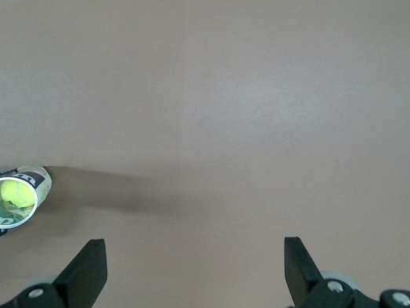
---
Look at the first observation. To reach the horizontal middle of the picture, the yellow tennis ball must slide right.
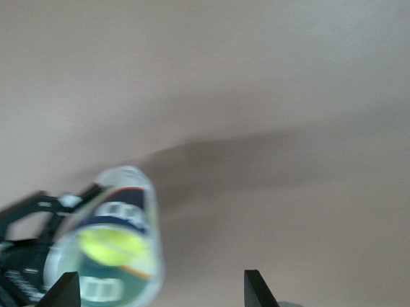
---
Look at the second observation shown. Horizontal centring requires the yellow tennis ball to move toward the right.
